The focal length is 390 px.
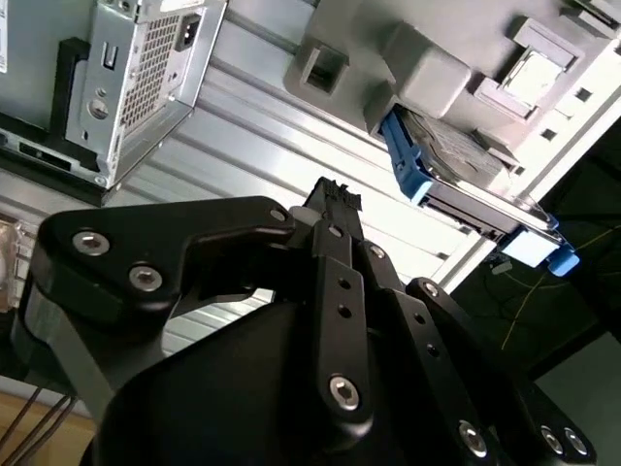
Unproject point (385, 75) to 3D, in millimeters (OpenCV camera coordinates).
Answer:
(64, -131, 322)

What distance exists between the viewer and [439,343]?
89mm

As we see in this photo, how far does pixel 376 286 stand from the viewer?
109 millimetres

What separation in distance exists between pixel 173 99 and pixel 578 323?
5.915 ft

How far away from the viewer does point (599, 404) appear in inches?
56.99

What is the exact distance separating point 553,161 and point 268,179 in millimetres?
276

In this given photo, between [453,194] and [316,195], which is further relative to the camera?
[453,194]

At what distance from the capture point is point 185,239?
86mm

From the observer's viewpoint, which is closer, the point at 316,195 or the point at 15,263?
the point at 316,195

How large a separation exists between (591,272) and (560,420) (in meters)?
1.651

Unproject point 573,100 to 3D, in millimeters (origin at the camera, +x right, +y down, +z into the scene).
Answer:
(231, -114, 331)

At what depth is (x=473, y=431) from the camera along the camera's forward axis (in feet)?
0.223

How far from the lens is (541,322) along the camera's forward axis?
5.119 ft

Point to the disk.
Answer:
[456,165]

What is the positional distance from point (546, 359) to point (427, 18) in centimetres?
182.8

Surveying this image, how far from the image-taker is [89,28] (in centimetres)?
17.3

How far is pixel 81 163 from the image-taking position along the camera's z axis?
201 millimetres

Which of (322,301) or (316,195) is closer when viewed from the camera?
(322,301)
